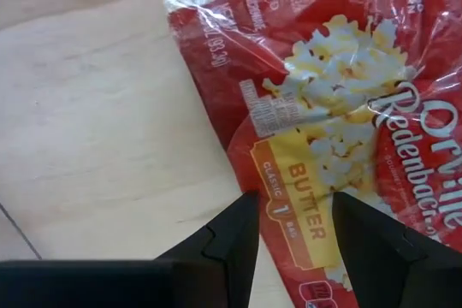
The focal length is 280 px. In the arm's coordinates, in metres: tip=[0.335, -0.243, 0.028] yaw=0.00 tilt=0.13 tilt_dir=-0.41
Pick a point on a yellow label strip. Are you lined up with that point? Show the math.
Yellow label strip: pixel (295, 185)
Where the gripper would land: (295, 205)
Error right in the image ~ -0.001 m
Error up in the image ~ 0.011 m
Image right, in the arm's axes = (cos(yaw), sin(yaw)) = (cos(0.00), sin(0.00)) = (1.000, 0.000)
Image up, in the arm's axes = (-sin(yaw), cos(yaw)) = (0.000, 1.000)
Move = error right * image right + error up * image up = -0.001 * (1.000, 0.000) + 0.011 * (0.000, 1.000) = (-0.001, 0.011) m
New position = tip + move = (0.335, -0.243) + (-0.001, 0.011) = (0.334, -0.232) m
Distance to move = sqrt((-0.001)**2 + 0.011**2) = 0.011 m
Lined up (within 0.02 m)? 0.011 < 0.02, so yes
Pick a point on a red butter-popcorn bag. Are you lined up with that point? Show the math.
Red butter-popcorn bag: pixel (380, 111)
Where the gripper would land: (295, 205)
Error right in the image ~ 0.026 m
Error up in the image ~ 0.039 m
Image right, in the arm's axes = (cos(yaw), sin(yaw)) = (cos(0.00), sin(0.00)) = (1.000, 0.000)
Image up, in the arm's axes = (-sin(yaw), cos(yaw)) = (0.000, 1.000)
Move = error right * image right + error up * image up = 0.026 * (1.000, 0.000) + 0.039 * (0.000, 1.000) = (0.026, 0.039) m
New position = tip + move = (0.335, -0.243) + (0.026, 0.039) = (0.361, -0.204) m
Distance to move = sqrt(0.026**2 + 0.039**2) = 0.047 m
Lined up (within 0.02 m)? 0.047 >= 0.02, so no
